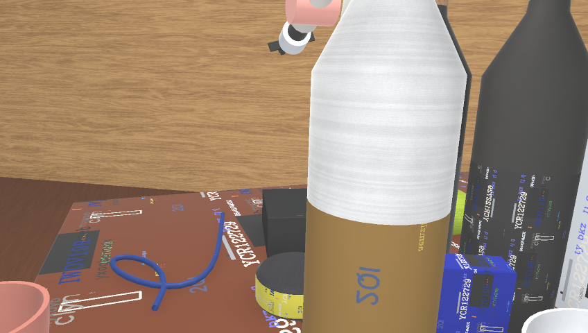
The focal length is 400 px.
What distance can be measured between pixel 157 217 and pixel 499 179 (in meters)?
0.50

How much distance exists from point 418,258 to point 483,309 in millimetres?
144

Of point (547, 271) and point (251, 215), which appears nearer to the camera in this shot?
point (547, 271)

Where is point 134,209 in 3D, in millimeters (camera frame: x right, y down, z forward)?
(-267, 72, 671)

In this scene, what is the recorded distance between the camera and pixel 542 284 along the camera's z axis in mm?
349

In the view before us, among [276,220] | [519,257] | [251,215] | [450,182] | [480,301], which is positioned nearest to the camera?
[450,182]

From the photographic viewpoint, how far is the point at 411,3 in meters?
0.20

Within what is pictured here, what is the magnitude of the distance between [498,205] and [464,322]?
10.2cm

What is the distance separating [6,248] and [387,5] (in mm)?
2530

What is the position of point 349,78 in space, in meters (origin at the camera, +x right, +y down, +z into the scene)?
(0.028, -0.044, 0.203)

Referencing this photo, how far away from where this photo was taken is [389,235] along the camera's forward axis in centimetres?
21.3

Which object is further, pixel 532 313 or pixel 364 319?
pixel 532 313

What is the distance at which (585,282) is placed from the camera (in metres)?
0.39

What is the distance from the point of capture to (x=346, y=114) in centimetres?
20.7

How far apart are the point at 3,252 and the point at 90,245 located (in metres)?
2.00

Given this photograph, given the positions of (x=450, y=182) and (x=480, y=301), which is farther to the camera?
(x=480, y=301)

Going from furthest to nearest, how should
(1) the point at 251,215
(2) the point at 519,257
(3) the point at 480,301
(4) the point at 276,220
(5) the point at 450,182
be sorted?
(1) the point at 251,215 > (4) the point at 276,220 > (2) the point at 519,257 > (3) the point at 480,301 > (5) the point at 450,182

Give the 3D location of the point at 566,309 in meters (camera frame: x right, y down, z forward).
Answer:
(0.226, 0.118, 0.334)

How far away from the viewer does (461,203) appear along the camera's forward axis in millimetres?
569

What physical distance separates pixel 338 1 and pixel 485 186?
0.57 meters

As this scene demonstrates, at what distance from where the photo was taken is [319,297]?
0.793 feet

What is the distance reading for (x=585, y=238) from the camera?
385 mm

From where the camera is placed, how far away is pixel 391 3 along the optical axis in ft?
0.67
